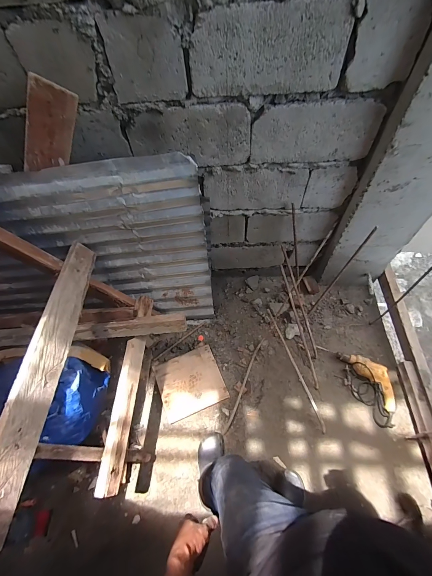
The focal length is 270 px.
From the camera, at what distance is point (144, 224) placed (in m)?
1.041

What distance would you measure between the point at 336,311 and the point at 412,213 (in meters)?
0.593

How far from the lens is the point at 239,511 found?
0.554 m

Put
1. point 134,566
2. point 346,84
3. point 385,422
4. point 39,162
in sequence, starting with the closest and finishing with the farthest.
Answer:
point 346,84, point 39,162, point 134,566, point 385,422

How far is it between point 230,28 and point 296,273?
0.980 metres

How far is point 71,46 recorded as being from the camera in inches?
28.17

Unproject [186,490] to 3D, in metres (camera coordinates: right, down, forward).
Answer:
(-0.121, 0.830, 1.112)

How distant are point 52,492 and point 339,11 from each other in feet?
6.027

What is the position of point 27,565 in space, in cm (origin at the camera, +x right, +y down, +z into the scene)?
(-70.3, 103.4, 101.0)

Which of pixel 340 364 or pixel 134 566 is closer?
pixel 134 566

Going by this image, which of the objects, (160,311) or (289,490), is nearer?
(289,490)

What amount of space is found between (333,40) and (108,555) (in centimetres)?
181.2

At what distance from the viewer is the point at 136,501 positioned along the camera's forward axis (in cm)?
109.2

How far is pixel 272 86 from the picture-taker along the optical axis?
30.36 inches

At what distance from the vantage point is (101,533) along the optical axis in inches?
41.64

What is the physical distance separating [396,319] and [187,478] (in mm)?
1209

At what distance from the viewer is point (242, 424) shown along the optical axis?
1.218 meters

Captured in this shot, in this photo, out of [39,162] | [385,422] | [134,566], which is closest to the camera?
[39,162]

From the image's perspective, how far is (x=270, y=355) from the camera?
4.446ft

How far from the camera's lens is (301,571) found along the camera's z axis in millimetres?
295

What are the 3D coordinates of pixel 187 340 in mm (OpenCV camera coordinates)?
(-148, 276, 1419)

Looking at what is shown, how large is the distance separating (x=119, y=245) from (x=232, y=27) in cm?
77.7

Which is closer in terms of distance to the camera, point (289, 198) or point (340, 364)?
point (289, 198)
